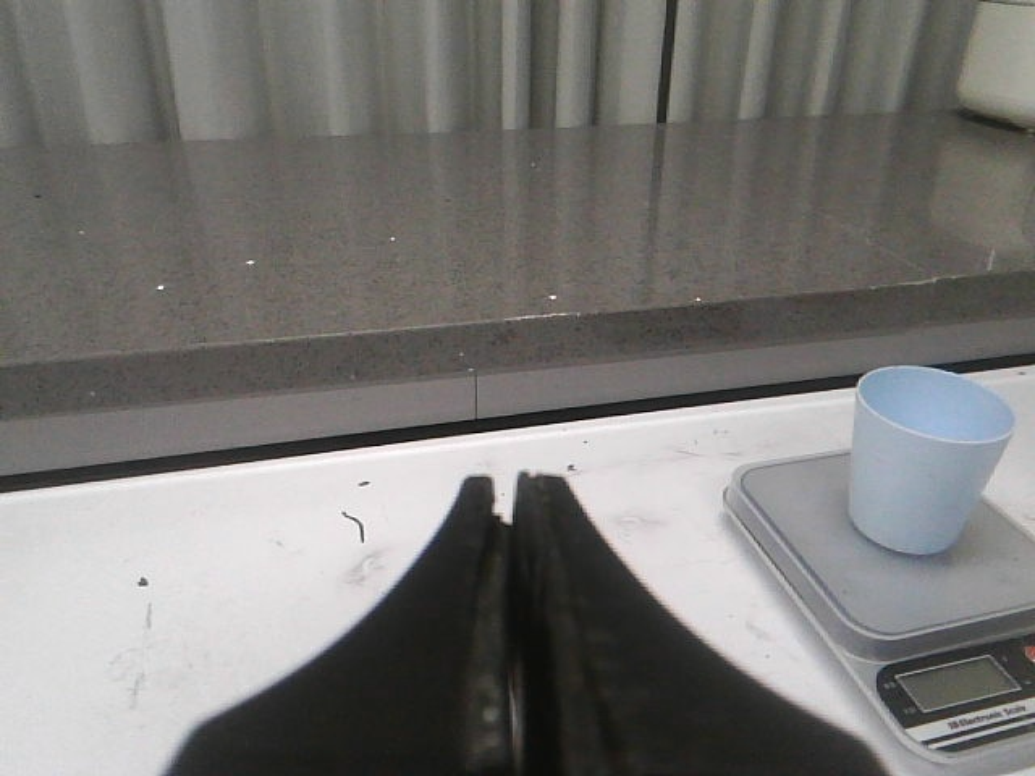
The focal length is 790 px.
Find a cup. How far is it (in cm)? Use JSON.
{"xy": [925, 443], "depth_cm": 39.1}
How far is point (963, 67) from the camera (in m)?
1.194
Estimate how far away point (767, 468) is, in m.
0.506
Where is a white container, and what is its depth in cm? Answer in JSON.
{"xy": [996, 76], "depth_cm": 114.2}
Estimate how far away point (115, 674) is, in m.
0.409
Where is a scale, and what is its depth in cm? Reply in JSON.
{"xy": [932, 631], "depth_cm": 39.0}
